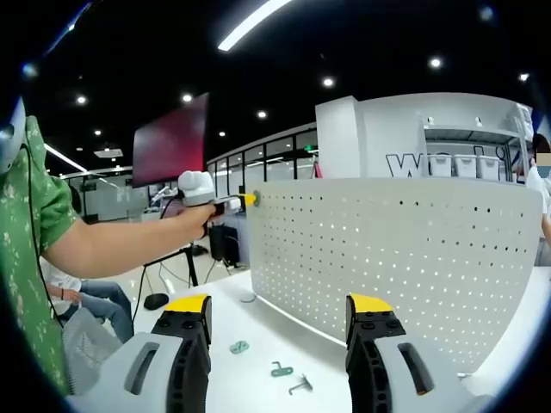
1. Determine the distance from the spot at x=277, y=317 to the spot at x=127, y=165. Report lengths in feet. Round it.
Roughly 20 feet.
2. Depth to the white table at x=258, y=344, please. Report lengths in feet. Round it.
Roughly 1 foot.
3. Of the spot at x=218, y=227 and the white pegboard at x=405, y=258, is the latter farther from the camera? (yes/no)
No.
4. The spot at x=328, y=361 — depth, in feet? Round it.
Roughly 1 foot.
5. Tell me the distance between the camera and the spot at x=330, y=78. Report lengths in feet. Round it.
Roughly 6 feet.
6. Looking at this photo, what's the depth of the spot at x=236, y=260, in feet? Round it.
Roughly 9 feet.
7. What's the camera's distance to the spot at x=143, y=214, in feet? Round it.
Roughly 11 feet.
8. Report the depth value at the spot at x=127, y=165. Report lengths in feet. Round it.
Roughly 13 feet.
